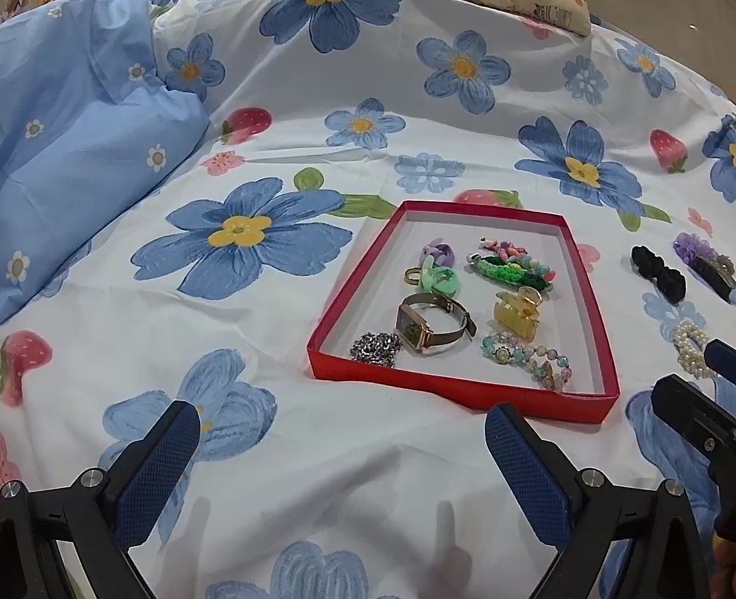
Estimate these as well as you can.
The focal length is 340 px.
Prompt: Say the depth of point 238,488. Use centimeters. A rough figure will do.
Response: ~13 cm

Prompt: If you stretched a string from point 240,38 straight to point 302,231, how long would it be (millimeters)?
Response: ~497 mm

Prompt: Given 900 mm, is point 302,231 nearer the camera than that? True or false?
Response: true

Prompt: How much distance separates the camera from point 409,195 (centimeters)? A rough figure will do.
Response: ~50 cm

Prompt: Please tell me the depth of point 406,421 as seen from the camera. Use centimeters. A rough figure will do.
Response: ~17 cm

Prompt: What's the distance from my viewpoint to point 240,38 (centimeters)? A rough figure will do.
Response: ~51 cm

